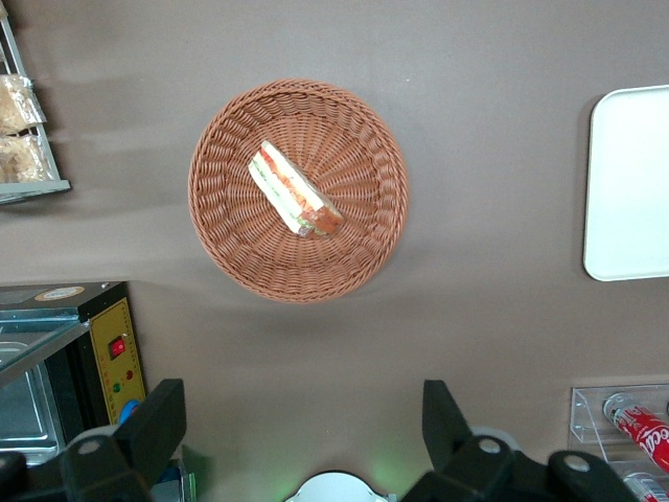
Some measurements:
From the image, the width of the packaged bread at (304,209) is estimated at 53mm.
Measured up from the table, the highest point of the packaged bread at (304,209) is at 129mm.
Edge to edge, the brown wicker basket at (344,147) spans 288mm.
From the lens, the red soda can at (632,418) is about 596mm away.
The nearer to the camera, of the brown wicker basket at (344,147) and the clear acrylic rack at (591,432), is the brown wicker basket.
